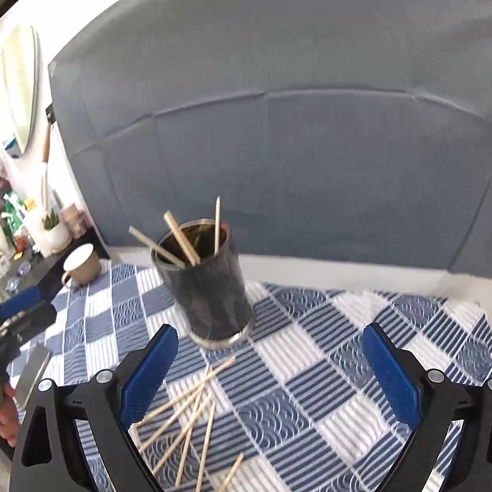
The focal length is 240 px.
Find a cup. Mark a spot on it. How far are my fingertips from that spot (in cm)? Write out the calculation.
Where the fingertips would meet: pixel (268, 326), depth ≈ 12.9 cm
Cup: pixel (209, 290), depth ≈ 27.7 cm
Forward = object depth - fingertip depth = 27.7 - 12.9 = 14.8 cm
Right of the fingertips ≈ -6.8 cm
Down from the fingertips ≈ -0.1 cm
Total distance = √(forward² + right² + down²) = √(14.8² + (-6.8)² + (-0.1)²) = 16.3 cm
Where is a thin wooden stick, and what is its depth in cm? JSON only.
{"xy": [240, 458], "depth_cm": 21.4}
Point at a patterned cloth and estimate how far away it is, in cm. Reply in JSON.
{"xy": [303, 404], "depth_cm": 26.5}
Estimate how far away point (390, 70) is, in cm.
21.0
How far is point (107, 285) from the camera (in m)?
0.484
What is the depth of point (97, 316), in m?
0.408
